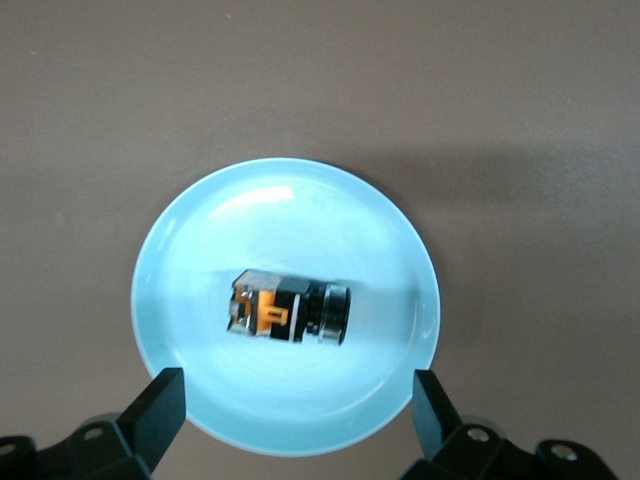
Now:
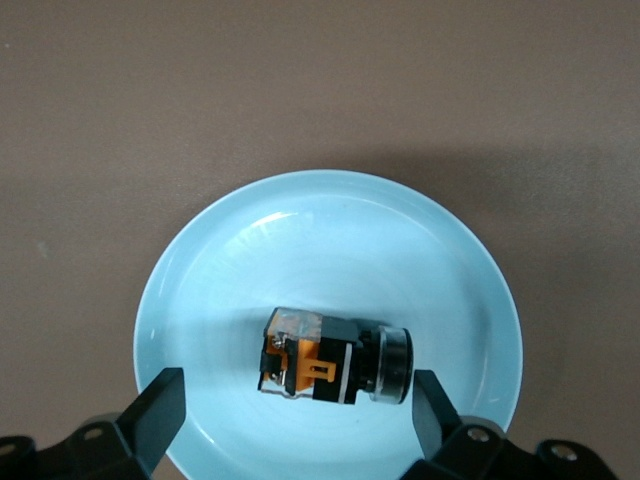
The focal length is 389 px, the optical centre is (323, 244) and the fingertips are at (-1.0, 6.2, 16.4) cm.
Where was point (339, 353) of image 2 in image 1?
[289, 301]
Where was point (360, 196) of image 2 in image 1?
[316, 180]
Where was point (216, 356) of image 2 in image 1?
[198, 306]
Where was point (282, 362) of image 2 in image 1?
[246, 309]
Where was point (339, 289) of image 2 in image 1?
[299, 256]
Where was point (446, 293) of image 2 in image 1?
[384, 261]
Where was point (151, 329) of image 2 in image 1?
[146, 285]
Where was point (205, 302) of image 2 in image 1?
[190, 264]
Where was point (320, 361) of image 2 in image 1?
[275, 308]
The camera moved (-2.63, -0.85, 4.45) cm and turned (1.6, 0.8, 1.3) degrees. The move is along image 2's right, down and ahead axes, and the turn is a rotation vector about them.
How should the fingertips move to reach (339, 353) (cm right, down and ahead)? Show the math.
Same point in image 1: (289, 301)
Lens distortion: small
Corrected for the turn = (289, 301) rotated by (-1.6, -0.8, -1.3) degrees = (285, 313)
Parallax in x = 285 − 339 = -54 px
Pixels from centre = 285 − 323 = -38 px
Depth = (focal length × move right − pixels from centre × move ahead) ÷ parallax = (389 × (-2.63) − (-38) × 4.45) ÷ (-54) = (-1023.07 − (-169.1)) ÷ (-54) = -853.97 ÷ (-54) = 15.8 cm
Right of the camera = (x − centre x) × depth ÷ focal length = (339 − 323) × 15.8 ÷ 389 = 0.6 cm
Down from the camera = (y − centre y) × depth ÷ focal length = (353 − 244) × 15.8 ÷ 389 = 4.4 cm
From the fingertips = (right, down, depth) − fingertips = (0.6, 4.4, 15.8) − (-1.0, 6.2, 16.4) = (1.6, -1.8, -0.6) cm
Between the fingers? maybe
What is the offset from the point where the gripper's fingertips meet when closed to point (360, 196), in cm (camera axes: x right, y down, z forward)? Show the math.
Same point in image 1: (316, 180)
Lens distortion: small
Corrected for the turn = (316, 180) rotated by (-1.6, -0.8, -1.3) degrees = (309, 191)
Parallax in x = 309 − 360 = -51 px
Pixels from centre = 309 − 323 = -14 px
Depth = (focal length × move right − pixels from centre × move ahead) ÷ parallax = (389 × (-2.63) − (-14) × 4.45) ÷ (-51) = (-1023.07 − (-62.3)) ÷ (-51) = -960.77 ÷ (-51) = 18.8 cm
Right of the camera = (x − centre x) × depth ÷ focal length = (360 − 323) × 18.8 ÷ 389 = 1.8 cm
Down from the camera = (y − centre y) × depth ÷ focal length = (196 − 244) × 18.8 ÷ 389 = -2.3 cm
From the fingertips = (right, down, depth) − fingertips = (1.8, -2.3, 18.8) − (-1.0, 6.2, 16.4) = (2.8, -8.5, 2.4) cm
Between the fingers? no
